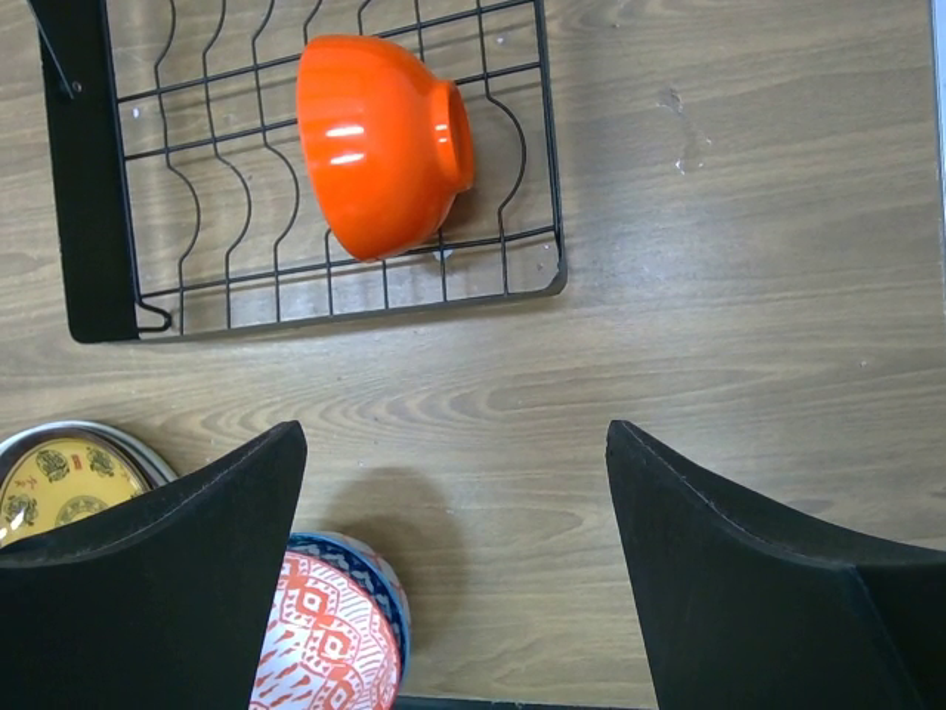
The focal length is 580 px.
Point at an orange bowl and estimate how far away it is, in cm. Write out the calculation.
Location: (385, 141)
Opposite edges: (364, 36), (409, 247)
Size in pixels = sqrt((409 - 364)^2 + (247 - 36)^2) = 216 px
Physical size: about 9.8 cm
Depth = focal length * physical size / size in pixels = 580 * 9.8 / 216 = 26.3 cm
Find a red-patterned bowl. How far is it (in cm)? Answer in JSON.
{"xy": [318, 636], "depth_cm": 28.2}
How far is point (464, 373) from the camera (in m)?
0.359
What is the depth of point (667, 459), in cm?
11.3
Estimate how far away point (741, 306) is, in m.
0.322
